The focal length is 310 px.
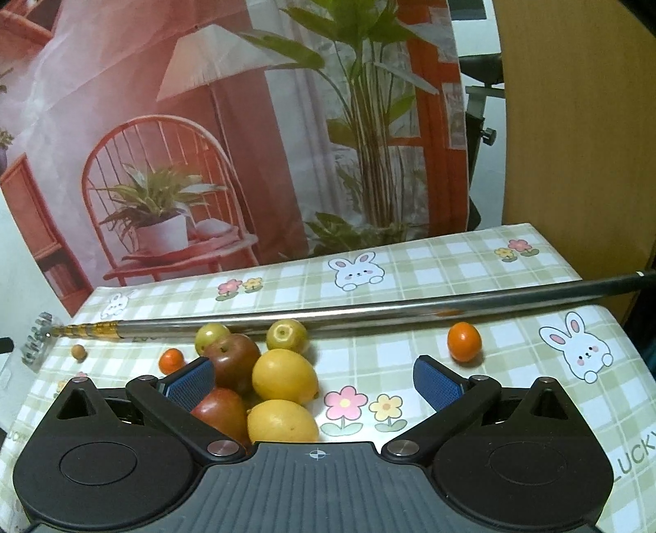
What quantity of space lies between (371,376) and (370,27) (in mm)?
590

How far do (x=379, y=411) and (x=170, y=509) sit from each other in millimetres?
253

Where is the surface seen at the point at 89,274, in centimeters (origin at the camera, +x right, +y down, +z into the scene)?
(-65.3, -3.4, 71.3)

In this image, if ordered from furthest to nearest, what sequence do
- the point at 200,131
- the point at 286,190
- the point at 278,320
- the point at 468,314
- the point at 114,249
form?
the point at 114,249
the point at 286,190
the point at 200,131
the point at 278,320
the point at 468,314

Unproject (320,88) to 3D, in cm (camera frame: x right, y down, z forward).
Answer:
(1.1, -37.7, 49.5)

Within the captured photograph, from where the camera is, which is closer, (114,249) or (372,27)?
(372,27)

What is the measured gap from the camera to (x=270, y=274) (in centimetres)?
48.8

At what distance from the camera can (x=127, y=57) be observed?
0.403 meters

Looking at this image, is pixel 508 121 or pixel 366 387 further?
pixel 508 121

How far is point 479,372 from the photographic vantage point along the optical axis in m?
0.265

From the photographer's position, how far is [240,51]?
1.436 ft

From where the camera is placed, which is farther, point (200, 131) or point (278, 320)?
point (200, 131)

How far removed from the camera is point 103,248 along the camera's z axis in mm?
674

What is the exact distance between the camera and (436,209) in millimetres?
637

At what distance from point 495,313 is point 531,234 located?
0.230m

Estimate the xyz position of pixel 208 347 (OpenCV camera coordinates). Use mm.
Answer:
(-109, 63, 300)

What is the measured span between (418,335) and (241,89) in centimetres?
52.7

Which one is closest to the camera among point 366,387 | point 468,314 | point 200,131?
point 366,387

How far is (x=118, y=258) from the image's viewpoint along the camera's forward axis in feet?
2.297

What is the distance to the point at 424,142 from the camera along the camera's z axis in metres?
0.554

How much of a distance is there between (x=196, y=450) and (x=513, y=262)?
457 mm

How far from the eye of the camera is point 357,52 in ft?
1.469

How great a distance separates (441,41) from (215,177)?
55.6cm
